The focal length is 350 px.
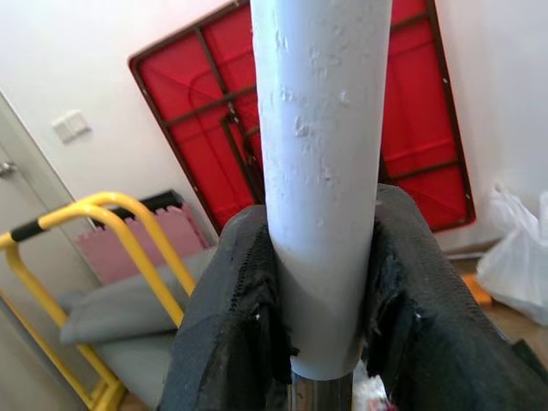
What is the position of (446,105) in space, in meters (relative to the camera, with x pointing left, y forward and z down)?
(-0.455, 0.896, -0.246)

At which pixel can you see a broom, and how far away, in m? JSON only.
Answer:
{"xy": [321, 172], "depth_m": 0.061}

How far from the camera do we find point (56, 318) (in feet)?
3.641

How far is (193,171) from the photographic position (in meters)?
1.134

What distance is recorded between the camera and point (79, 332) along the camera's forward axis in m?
1.076

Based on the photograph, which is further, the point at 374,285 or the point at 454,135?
the point at 454,135

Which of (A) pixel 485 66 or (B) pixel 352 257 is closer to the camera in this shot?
(B) pixel 352 257

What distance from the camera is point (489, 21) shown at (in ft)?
2.799

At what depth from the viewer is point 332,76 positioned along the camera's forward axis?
56mm

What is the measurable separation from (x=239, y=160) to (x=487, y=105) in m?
0.699

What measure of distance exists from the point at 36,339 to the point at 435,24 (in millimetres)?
1484

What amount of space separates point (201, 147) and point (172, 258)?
352 mm

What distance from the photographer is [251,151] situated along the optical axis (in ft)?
3.394

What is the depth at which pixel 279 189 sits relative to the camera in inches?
2.55

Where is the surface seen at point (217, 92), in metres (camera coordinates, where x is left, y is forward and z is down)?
(0.157, 1.003, -0.313)

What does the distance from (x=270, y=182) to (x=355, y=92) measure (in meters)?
0.022

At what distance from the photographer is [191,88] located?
1.016m

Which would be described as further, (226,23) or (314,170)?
(226,23)
